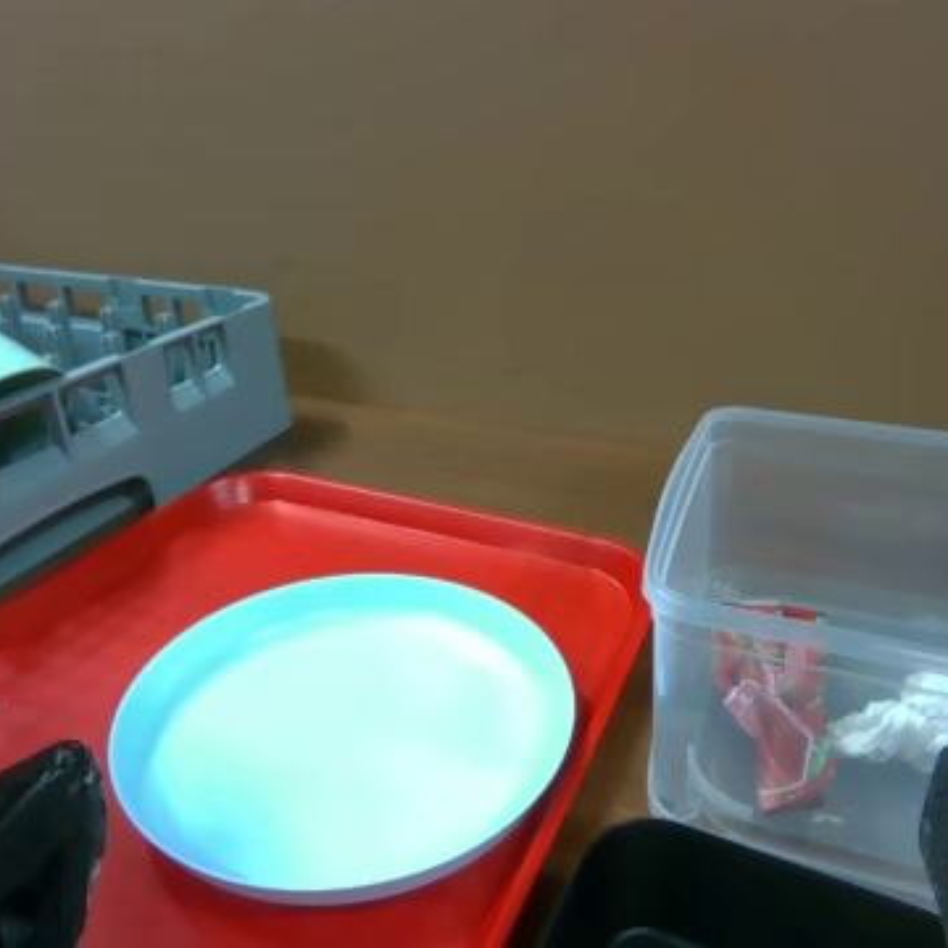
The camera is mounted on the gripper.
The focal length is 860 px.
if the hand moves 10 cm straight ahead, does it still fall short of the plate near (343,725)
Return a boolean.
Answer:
True
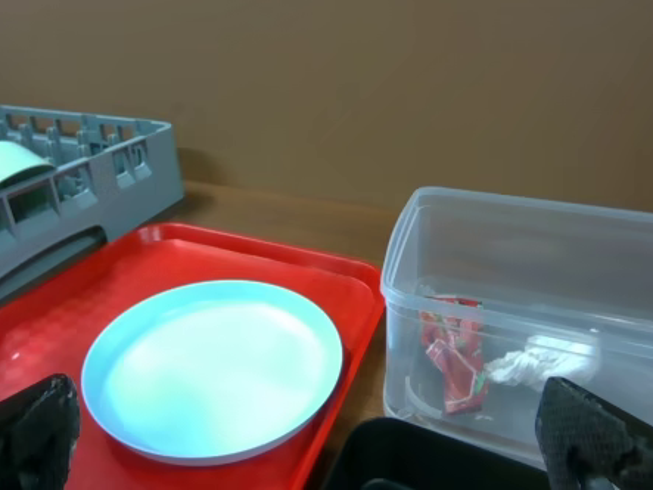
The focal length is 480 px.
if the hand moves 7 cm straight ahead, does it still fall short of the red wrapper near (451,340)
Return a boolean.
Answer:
True
